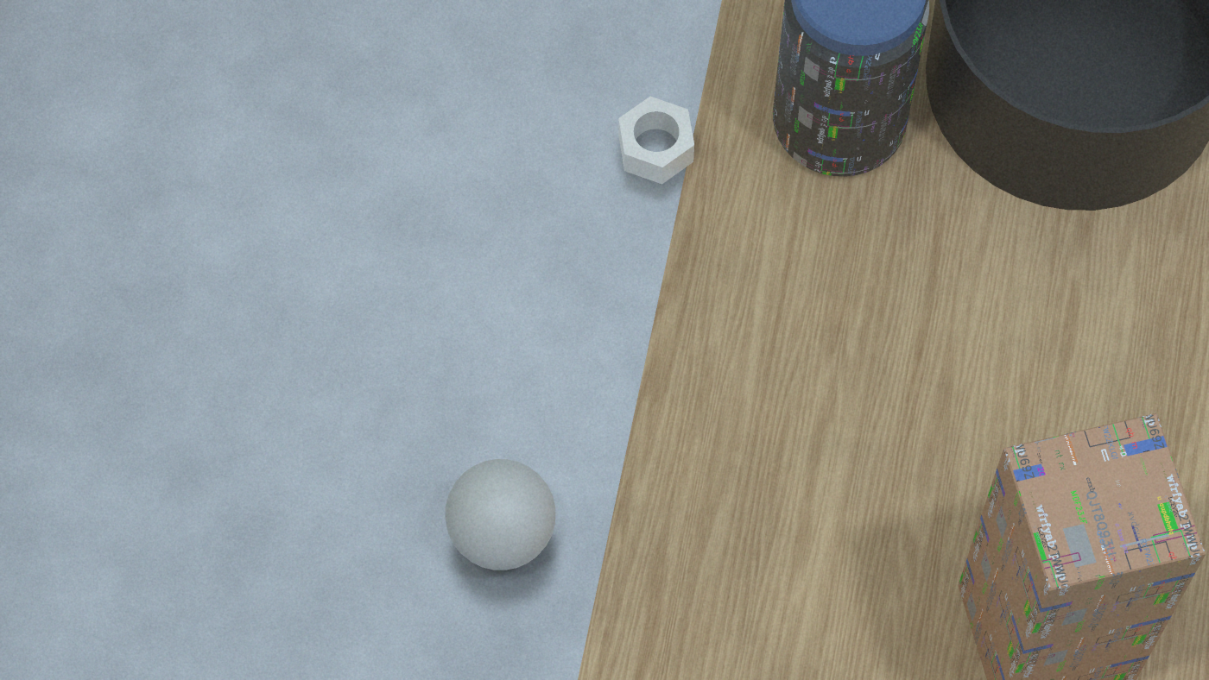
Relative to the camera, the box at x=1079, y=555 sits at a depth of one hundred thirty-one centimetres.
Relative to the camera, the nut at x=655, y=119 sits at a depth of one hundred sixty centimetres.
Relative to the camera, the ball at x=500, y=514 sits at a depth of one hundred forty-six centimetres.
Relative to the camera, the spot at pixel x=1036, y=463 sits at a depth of one hundred thirty-two centimetres.
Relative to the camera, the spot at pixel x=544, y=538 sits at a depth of one hundred forty-eight centimetres.
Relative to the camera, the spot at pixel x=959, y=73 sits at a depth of one hundred fifty-four centimetres.
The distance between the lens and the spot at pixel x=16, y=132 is one hundred sixty-one centimetres.
